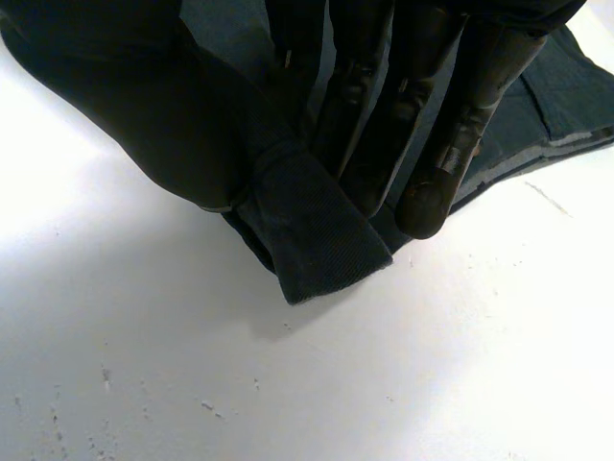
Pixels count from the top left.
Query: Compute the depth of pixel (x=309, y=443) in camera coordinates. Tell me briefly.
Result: Pixel (x=309, y=443) lies at roughly 12.5 centimetres from the camera.
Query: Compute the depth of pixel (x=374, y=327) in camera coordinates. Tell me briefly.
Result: Pixel (x=374, y=327) lies at roughly 15.2 centimetres from the camera.
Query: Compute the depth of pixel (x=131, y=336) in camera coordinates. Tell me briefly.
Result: Pixel (x=131, y=336) lies at roughly 11.9 centimetres from the camera.
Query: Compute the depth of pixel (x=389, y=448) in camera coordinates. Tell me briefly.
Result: Pixel (x=389, y=448) lies at roughly 13.4 centimetres from the camera.
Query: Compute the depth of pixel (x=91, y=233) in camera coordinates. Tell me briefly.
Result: Pixel (x=91, y=233) lies at roughly 12.6 centimetres from the camera.
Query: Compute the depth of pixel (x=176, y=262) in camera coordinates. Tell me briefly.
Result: Pixel (x=176, y=262) lies at roughly 13.2 centimetres from the camera.
